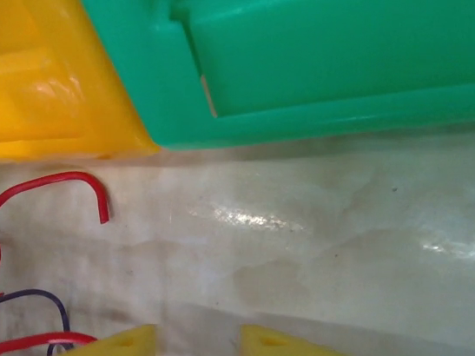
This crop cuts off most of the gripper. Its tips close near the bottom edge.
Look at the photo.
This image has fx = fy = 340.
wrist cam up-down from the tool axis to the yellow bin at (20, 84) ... up: 7 cm
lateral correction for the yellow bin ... left
